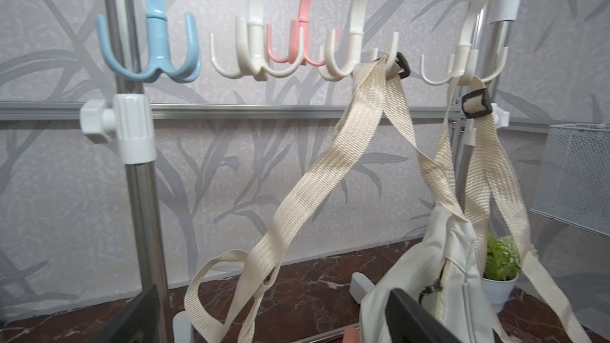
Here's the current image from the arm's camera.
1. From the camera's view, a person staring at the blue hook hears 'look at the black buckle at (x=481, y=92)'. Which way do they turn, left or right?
right
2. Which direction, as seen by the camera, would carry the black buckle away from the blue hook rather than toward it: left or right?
right
